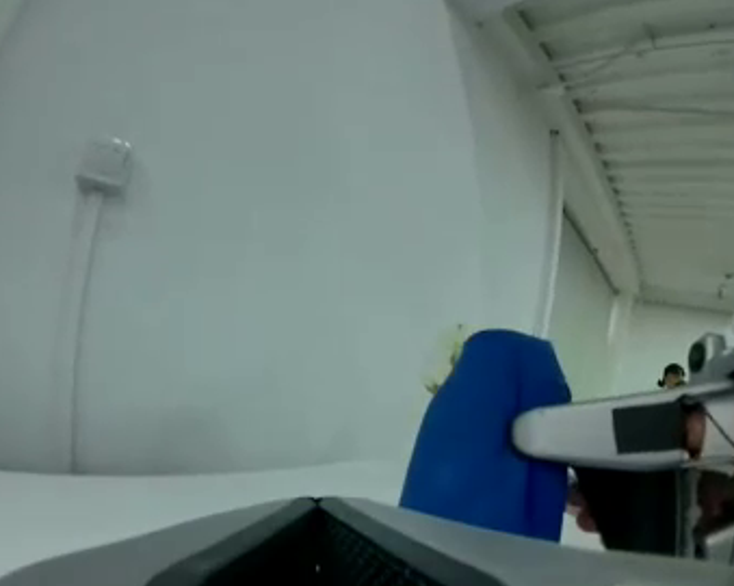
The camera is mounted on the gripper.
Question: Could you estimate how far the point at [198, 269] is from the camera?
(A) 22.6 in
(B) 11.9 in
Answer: (A)

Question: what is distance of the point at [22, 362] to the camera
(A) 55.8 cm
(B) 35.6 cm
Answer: (B)

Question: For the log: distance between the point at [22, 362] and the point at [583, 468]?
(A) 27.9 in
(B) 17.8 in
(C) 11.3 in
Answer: (A)

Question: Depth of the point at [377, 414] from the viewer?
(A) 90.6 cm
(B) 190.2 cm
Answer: (A)

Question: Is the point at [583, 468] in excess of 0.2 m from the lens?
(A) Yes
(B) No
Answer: (B)

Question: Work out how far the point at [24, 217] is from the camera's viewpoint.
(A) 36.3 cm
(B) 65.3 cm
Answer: (A)

